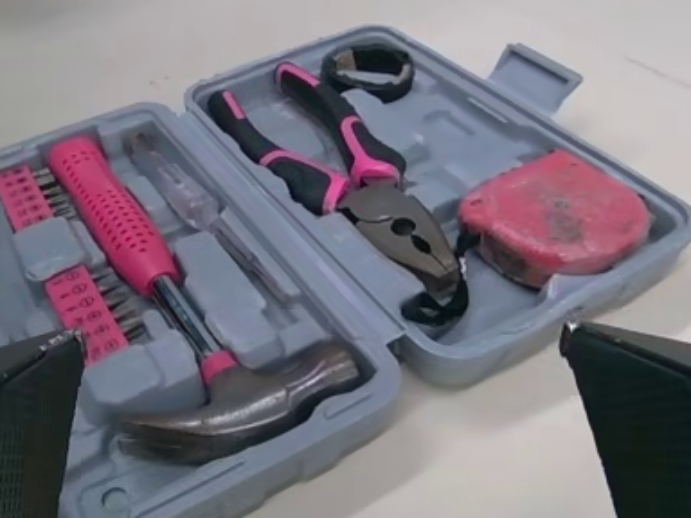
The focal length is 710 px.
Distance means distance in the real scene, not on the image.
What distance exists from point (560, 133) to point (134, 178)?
17.9 centimetres

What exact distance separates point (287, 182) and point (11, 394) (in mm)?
228

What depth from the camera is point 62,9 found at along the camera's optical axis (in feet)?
1.476

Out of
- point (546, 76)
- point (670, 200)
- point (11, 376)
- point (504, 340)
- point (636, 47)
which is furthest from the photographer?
point (636, 47)

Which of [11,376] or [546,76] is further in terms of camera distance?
[546,76]

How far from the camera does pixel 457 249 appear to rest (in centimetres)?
26.9

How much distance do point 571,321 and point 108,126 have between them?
8.34 inches

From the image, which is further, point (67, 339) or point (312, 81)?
point (312, 81)

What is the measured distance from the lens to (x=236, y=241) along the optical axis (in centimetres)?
26.4

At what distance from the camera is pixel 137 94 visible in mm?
371

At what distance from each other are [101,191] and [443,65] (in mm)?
173

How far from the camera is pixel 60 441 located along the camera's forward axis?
0.277 feet

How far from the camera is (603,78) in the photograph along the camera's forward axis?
382 millimetres

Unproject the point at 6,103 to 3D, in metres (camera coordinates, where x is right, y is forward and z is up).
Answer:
(-0.182, 0.364, 0.084)

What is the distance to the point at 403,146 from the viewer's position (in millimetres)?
309

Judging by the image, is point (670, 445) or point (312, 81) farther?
point (312, 81)

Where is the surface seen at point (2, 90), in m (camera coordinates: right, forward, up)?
(-0.189, 0.374, 0.093)

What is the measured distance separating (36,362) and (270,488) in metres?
0.133

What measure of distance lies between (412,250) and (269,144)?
88 millimetres

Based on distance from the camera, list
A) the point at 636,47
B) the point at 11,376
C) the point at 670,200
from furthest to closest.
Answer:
the point at 636,47 → the point at 670,200 → the point at 11,376

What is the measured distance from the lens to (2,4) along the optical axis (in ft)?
1.504

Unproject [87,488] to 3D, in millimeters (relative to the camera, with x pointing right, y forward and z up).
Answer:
(-74, 196, -66)

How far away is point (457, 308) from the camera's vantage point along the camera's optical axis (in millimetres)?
247
